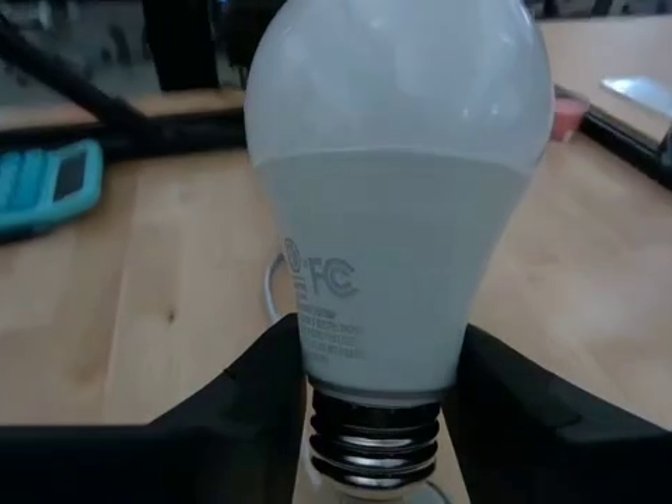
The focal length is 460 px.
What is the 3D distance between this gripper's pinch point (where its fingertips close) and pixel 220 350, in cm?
20.4

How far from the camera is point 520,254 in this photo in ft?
1.215

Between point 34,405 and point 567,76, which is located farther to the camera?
point 567,76

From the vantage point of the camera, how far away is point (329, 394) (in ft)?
0.284

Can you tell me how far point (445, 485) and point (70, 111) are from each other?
57.1 centimetres

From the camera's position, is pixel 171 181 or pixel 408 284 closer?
pixel 408 284

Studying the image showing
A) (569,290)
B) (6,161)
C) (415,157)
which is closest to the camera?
(415,157)

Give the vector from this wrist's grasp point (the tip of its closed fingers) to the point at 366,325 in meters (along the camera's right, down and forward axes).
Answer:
(-0.003, -0.006, -0.029)

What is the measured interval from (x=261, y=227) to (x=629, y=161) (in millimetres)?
397

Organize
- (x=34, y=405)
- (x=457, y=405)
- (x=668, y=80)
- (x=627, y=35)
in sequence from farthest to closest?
(x=627, y=35), (x=668, y=80), (x=34, y=405), (x=457, y=405)

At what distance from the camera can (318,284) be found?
0.269 ft

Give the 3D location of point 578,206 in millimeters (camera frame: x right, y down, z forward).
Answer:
(226, -42, 425)

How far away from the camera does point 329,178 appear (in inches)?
2.84

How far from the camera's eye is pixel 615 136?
1.657ft

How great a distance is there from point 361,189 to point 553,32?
100.2 cm

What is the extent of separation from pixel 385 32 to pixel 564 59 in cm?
83.1

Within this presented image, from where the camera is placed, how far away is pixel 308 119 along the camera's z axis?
0.071 m

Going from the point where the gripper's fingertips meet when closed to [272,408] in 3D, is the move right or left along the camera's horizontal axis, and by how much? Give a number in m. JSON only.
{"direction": "left", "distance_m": 0.018}

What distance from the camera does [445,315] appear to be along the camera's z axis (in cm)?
8.3

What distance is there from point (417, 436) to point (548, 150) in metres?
0.499

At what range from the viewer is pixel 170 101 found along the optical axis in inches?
23.06

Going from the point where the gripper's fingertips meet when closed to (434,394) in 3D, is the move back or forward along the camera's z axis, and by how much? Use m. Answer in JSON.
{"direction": "back", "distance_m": 0.022}

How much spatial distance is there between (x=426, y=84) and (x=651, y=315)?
0.337 meters

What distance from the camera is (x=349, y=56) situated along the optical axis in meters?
0.069

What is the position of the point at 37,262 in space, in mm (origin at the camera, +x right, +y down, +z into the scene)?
(-237, 8, 352)

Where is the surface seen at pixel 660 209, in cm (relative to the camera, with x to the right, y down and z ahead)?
(30.0, -4.0, 42.3)

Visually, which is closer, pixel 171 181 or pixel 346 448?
pixel 346 448
